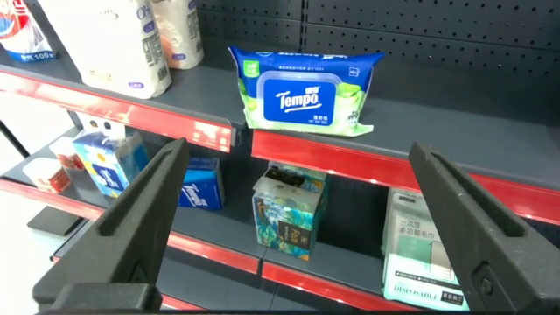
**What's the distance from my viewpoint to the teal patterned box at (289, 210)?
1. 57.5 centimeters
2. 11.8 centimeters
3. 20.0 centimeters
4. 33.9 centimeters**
1

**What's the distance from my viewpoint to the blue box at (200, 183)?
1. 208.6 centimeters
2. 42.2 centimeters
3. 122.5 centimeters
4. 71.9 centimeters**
4

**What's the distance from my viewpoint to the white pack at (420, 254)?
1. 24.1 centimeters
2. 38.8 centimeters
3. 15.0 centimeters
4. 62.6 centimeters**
4

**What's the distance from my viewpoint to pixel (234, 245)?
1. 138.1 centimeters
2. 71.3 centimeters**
2

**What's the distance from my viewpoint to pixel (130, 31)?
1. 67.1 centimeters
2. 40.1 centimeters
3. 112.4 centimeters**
2

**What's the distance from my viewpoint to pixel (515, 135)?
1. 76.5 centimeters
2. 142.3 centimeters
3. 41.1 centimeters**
3

